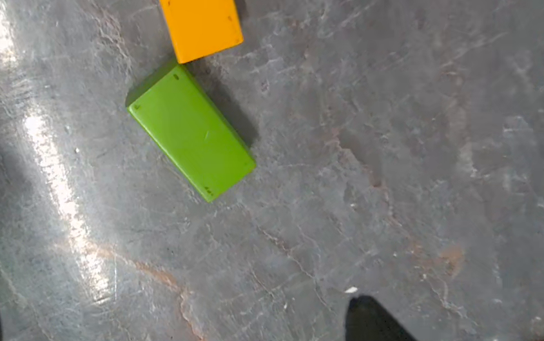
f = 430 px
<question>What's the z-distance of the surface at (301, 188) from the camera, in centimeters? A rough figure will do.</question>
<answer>Approximately 24 cm.</answer>
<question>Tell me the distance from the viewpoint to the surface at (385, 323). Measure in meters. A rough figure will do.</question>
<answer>Approximately 0.10 m.</answer>
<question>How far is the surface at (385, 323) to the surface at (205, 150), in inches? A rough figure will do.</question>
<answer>Approximately 5 in.</answer>
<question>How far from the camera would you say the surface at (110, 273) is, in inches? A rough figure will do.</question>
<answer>Approximately 9 in.</answer>
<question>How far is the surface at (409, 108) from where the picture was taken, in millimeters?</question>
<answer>Approximately 236 mm.</answer>
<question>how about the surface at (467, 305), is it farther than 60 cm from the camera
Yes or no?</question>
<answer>No.</answer>
